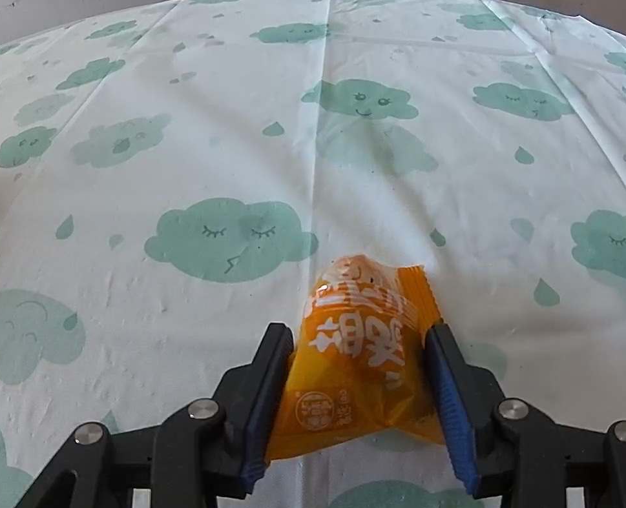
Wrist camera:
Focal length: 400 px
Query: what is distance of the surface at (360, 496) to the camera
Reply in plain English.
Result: Roughly 0.100 m from the viewpoint.
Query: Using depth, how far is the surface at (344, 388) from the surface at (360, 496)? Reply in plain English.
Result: Just about 0.041 m.
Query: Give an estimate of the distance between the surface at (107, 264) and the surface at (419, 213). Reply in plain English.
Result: 0.136 m or so.
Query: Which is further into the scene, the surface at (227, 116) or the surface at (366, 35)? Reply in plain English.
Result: The surface at (366, 35), I'd say.
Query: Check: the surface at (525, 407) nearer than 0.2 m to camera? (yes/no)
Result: yes
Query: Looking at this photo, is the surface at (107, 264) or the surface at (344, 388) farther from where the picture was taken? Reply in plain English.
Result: Looks like the surface at (107, 264).
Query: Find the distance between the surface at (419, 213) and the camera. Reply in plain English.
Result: Approximately 0.163 m.
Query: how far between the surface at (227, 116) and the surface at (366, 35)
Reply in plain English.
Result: About 0.144 m, straight-line.
